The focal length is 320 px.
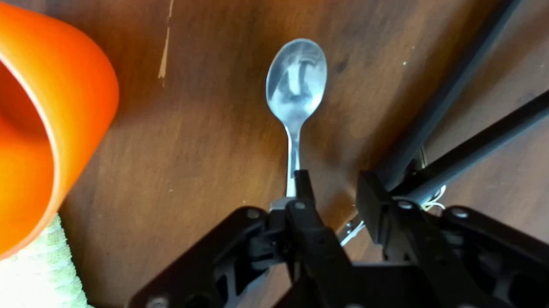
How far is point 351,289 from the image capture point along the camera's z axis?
0.075 metres

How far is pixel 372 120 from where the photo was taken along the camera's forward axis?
18.0cm

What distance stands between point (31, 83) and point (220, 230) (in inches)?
2.62

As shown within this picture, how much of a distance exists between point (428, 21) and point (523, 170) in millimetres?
125

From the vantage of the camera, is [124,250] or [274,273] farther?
[274,273]

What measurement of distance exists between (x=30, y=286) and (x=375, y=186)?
0.181 meters

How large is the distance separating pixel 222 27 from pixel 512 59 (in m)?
0.159

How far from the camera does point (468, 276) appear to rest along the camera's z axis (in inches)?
3.14

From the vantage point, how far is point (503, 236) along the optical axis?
0.345 feet

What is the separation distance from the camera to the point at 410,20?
0.162 meters

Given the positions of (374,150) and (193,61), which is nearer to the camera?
(193,61)

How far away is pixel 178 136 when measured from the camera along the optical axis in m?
0.168

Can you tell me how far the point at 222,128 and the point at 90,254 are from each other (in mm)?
110

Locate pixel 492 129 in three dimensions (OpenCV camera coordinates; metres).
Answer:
(0.116, -0.013, 0.170)

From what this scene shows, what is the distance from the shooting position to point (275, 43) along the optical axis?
0.157 meters

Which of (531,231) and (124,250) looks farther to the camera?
(531,231)

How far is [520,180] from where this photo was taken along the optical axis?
0.212 m

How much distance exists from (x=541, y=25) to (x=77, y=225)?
277 millimetres

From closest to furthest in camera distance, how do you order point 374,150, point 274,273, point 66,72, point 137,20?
point 66,72 → point 137,20 → point 374,150 → point 274,273

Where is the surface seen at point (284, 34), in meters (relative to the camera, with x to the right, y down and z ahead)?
(0.005, -0.058, 0.156)

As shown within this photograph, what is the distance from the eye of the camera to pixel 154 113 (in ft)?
0.531

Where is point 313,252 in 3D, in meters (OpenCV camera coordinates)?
(0.011, 0.028, 0.092)

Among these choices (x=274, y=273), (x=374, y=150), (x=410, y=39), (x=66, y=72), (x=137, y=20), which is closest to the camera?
(x=66, y=72)
